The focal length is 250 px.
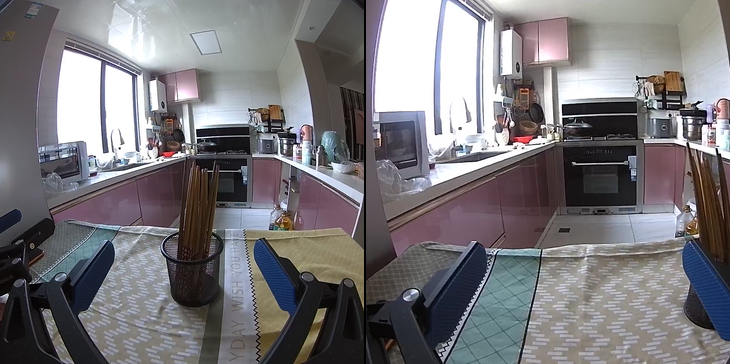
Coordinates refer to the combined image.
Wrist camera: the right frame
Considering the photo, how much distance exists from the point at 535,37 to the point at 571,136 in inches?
50.23

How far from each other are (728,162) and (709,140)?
25.60 inches

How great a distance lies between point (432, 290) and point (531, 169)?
1717 mm

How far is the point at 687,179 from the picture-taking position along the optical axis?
1.949 m

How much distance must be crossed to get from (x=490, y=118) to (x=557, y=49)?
111.6cm

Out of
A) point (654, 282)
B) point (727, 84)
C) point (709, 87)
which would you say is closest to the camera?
point (654, 282)

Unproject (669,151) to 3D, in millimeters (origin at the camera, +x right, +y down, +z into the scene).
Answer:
(1214, -312, 2226)

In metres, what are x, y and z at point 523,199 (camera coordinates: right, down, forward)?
(-0.158, 0.118, 1.598)

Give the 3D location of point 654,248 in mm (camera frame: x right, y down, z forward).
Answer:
(186, 122, 397)

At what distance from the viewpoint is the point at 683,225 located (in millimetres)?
1629

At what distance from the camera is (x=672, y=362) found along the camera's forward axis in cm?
17.8

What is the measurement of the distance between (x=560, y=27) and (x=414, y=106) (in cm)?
193.0

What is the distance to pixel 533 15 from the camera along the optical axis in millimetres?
2326

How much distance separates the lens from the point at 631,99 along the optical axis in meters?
2.613

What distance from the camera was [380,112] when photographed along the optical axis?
653mm

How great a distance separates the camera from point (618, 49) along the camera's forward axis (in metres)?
2.594

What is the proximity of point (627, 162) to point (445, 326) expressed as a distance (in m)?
2.431

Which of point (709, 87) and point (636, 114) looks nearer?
point (709, 87)

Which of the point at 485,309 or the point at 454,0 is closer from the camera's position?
the point at 485,309

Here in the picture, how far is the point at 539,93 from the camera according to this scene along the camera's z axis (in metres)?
2.902

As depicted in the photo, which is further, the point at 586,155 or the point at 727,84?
the point at 586,155

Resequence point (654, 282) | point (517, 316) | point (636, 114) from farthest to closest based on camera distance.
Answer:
point (636, 114)
point (654, 282)
point (517, 316)

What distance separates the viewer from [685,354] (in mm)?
181
